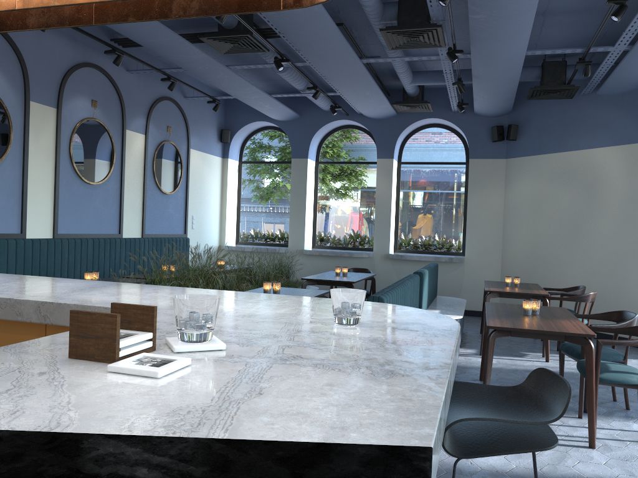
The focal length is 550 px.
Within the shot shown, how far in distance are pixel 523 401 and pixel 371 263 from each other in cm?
808

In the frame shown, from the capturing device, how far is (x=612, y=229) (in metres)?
7.55

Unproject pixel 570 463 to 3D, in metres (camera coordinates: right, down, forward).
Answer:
(1.55, 1.39, 3.40)

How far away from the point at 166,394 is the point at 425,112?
9272 mm

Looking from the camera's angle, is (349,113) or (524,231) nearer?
(524,231)

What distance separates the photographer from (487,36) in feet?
18.2

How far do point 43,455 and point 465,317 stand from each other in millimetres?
8906

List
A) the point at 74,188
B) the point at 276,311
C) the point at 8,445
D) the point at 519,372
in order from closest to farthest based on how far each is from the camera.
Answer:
the point at 8,445 < the point at 276,311 < the point at 519,372 < the point at 74,188

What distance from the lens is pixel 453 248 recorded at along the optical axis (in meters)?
9.98

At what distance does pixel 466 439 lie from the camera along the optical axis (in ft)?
5.50

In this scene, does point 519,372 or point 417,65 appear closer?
point 519,372

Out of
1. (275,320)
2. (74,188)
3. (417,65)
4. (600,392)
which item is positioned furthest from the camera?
(417,65)

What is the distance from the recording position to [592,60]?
25.4ft

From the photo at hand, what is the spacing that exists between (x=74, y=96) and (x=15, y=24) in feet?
15.6

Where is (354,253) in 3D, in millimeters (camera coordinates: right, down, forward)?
(617, 246, 9680)

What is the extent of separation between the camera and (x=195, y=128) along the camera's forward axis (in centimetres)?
965

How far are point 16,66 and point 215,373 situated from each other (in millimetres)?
6122

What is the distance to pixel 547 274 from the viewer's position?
8.46 meters

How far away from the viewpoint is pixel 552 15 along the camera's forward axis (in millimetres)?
6246

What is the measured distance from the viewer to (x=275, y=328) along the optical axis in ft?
5.13

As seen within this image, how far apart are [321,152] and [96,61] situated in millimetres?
4628

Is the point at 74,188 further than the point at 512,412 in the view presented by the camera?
Yes

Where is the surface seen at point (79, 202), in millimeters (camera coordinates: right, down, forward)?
(-3012, -458, 6947)
